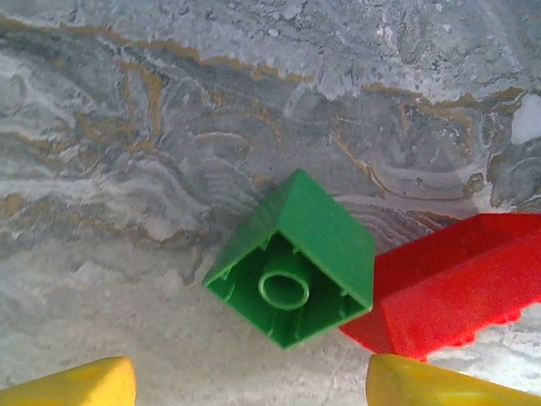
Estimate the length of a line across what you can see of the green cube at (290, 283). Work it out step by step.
True size ≈ 4.1 cm
Edges: (254, 324), (350, 217)
Size in the image = sqrt((350 - 254)^2 + (324 - 217)^2) = 144 px
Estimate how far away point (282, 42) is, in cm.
11.4
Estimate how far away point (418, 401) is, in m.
0.067
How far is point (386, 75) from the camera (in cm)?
12.3
